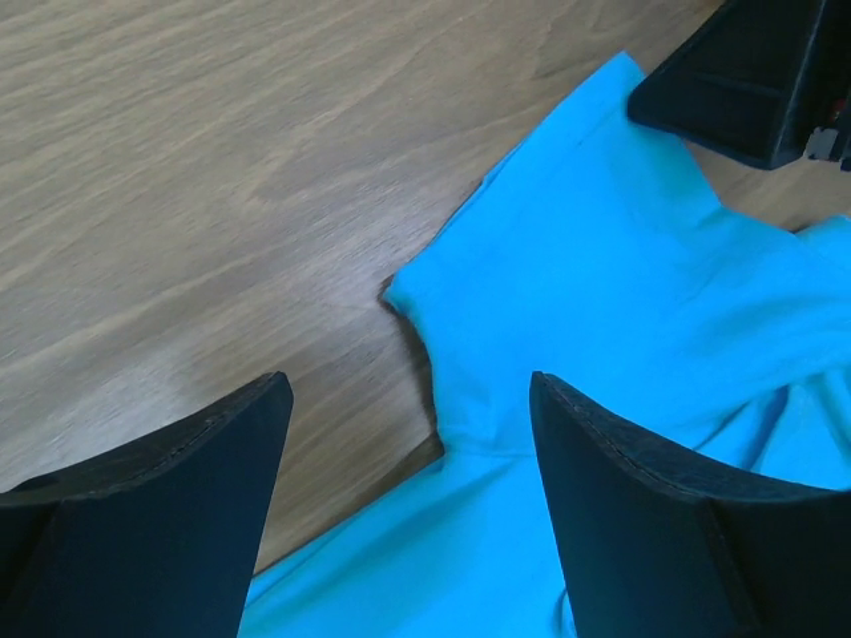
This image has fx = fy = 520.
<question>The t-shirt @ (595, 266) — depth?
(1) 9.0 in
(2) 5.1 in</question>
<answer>1</answer>
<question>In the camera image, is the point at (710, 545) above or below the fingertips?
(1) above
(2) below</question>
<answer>2</answer>
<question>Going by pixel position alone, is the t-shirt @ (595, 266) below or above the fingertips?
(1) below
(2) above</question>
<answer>2</answer>
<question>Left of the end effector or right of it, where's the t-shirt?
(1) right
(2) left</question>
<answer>1</answer>
